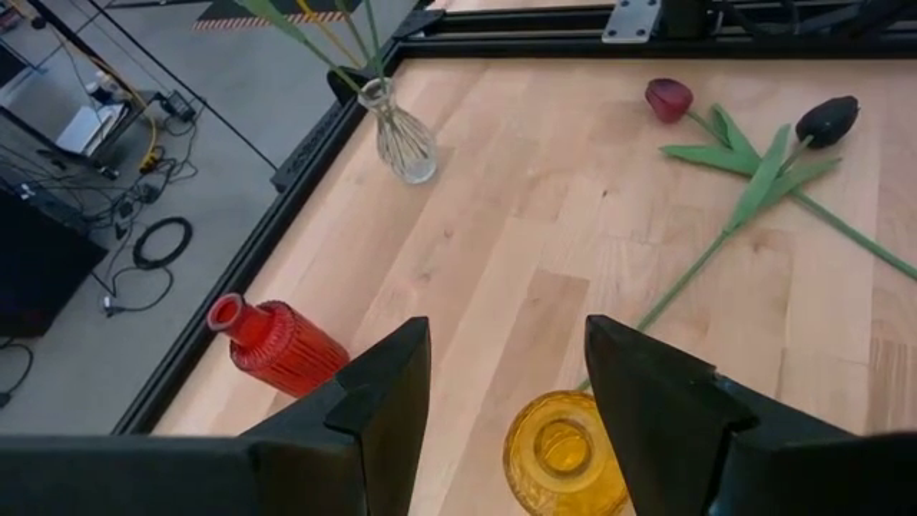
Do I correct left or right to get aligned with the near-black tulip at [828, 118]?
right
Estimate how far from the lens the maroon tulip at [669, 99] is. [m] Number only.
0.434
Please report the up or down distance, in the wrist camera image, between the gripper's pointing line and the maroon tulip at [669, 99]. [m] Number only. Use signs: + is down.
-0.051
how much to nudge the hand left or right for the yellow vase
[m] Number only. Use signs: + is right.
0.041
Is the maroon tulip at [669, 99] located at the right of the gripper, in this picture?
Yes.
What is the up/down distance the TCP must travel in the tool frame to align with the yellow vase, in m? Number only. Use signs: + is down.
0.116
